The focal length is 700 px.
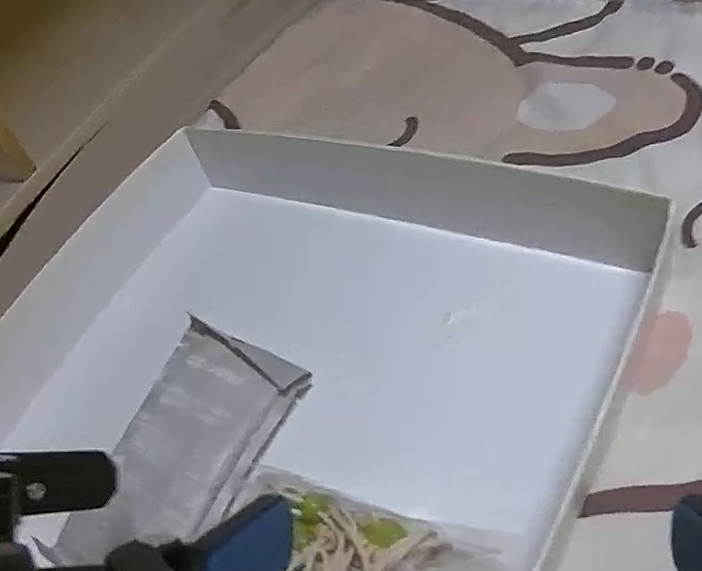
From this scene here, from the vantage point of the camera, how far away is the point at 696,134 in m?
0.368

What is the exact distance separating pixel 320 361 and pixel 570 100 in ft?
0.764

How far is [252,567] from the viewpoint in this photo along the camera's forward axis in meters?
0.113

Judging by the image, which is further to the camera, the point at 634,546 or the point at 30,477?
the point at 634,546

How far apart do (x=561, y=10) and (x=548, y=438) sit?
35.0cm

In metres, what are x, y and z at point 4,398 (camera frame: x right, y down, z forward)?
(-0.206, 0.061, 0.375)

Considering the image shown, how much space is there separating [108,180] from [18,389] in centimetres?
24.4

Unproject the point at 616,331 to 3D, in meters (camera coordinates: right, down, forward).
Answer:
(0.119, 0.020, 0.303)

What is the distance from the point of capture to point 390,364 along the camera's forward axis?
1.084 ft

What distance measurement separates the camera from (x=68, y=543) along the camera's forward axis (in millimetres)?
299

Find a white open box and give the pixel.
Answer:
[625, 299]

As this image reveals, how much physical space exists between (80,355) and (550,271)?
27.6 centimetres

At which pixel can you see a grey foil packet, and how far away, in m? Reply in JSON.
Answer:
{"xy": [219, 413], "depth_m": 0.312}

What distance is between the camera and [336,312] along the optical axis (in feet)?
1.197

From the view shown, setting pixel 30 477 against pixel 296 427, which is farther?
pixel 296 427

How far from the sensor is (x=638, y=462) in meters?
0.255

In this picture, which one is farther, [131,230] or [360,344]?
[131,230]

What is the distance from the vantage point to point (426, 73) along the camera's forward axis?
493 mm

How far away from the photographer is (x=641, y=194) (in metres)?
0.293
